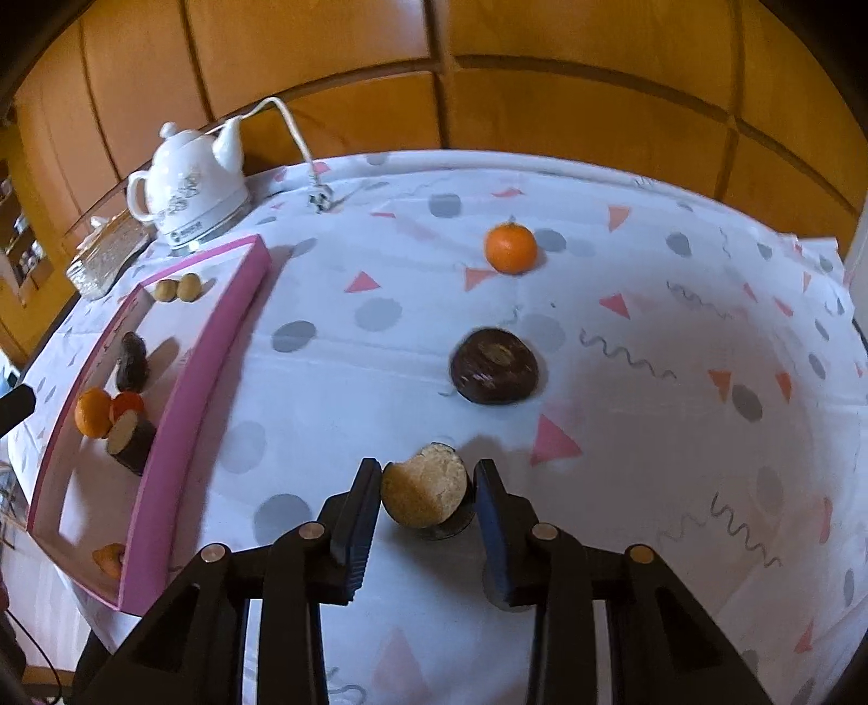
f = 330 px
d(the dark round fruit located at (495, 366), the tablecloth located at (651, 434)) (centimeters): 9.3
width (the dark round fruit) (centimeters): 4.4
the tangerine z-depth (centimeters): 21.3
viewer distance to the dark round fruit (centimeters): 15.4
